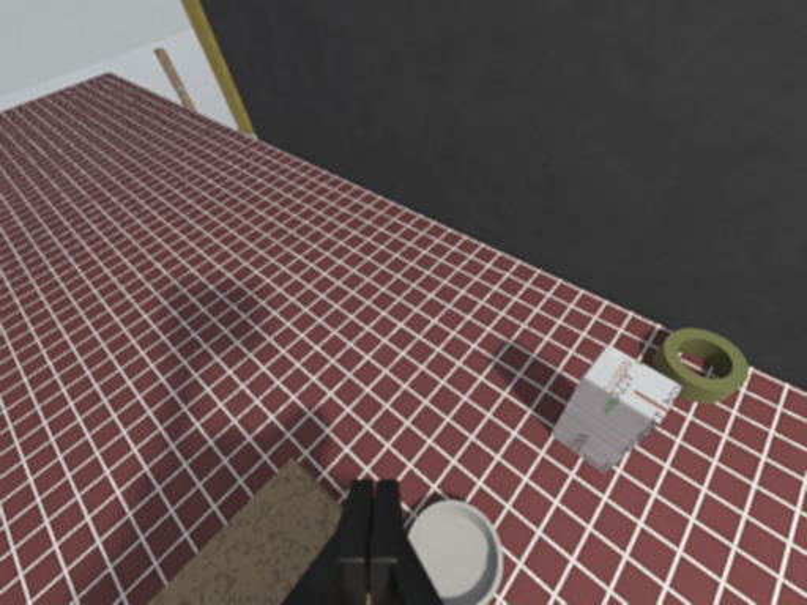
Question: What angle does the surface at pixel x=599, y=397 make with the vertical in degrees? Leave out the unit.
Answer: 1

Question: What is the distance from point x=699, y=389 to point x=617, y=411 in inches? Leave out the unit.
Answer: 4.1

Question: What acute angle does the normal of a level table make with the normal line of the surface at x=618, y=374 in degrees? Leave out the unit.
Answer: 0

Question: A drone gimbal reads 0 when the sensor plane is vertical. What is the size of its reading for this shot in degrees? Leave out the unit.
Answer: 50

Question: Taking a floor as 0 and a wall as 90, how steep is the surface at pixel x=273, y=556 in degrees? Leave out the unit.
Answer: 0

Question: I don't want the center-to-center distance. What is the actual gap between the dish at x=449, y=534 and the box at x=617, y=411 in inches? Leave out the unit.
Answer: 2.8

